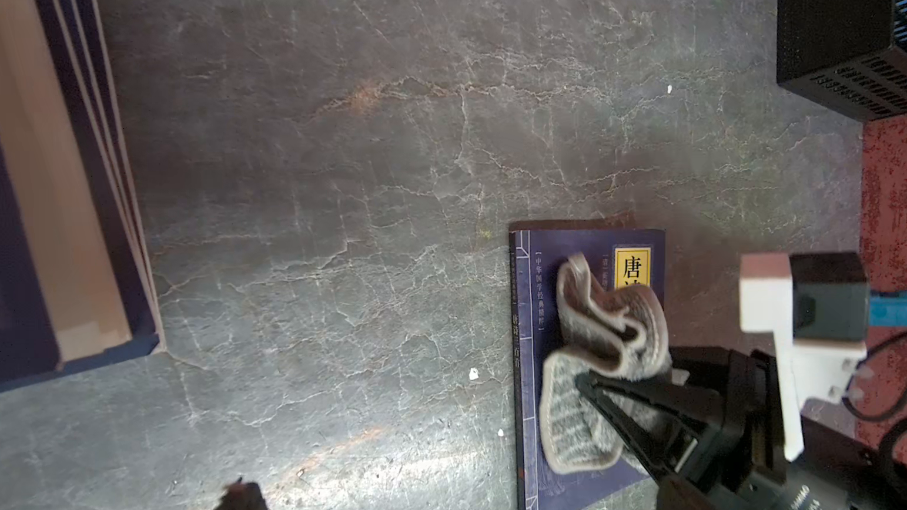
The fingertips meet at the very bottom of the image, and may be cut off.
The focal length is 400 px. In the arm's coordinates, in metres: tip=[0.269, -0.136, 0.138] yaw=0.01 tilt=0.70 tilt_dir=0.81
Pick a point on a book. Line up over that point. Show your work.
Book: pixel (569, 496)
Spot straight below the gripper: (337, 381)
Offset right in the image: about 0.155 m
Offset up in the image: about -0.093 m
Image right, in the arm's axes = (cos(yaw), sin(yaw)) = (cos(0.01), sin(0.01)) = (1.000, 0.010)
Image up, in the arm's axes = (-sin(yaw), cos(yaw)) = (-0.010, 1.000)
Move = offset right * image right + offset up * image up = 0.155 * (1.000, 0.010) + (-0.093) * (-0.010, 1.000) = (0.156, -0.091) m
Goal = tip + move = (0.269, -0.136) + (0.156, -0.091) = (0.425, -0.227) m
Distance to move = sqrt(0.156^2 + (-0.091)^2) = 0.181 m
Lined up before moving (within 0.02 m)? 0.181 >= 0.02, so no
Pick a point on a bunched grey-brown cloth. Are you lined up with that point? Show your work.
Bunched grey-brown cloth: pixel (575, 432)
Spot straight below the gripper: (337, 381)
Offset right in the image: about 0.157 m
Offset up in the image: about -0.050 m
Image right, in the arm's axes = (cos(yaw), sin(yaw)) = (cos(0.01), sin(0.01)) = (1.000, 0.010)
Image up, in the arm's axes = (-sin(yaw), cos(yaw)) = (-0.010, 1.000)
Move = offset right * image right + offset up * image up = 0.157 * (1.000, 0.010) + (-0.050) * (-0.010, 1.000) = (0.158, -0.048) m
Goal = tip + move = (0.269, -0.136) + (0.158, -0.048) = (0.427, -0.184) m
Distance to move = sqrt(0.158^2 + (-0.048)^2) = 0.165 m
Lined up (within 0.02 m)? 0.165 >= 0.02, so no
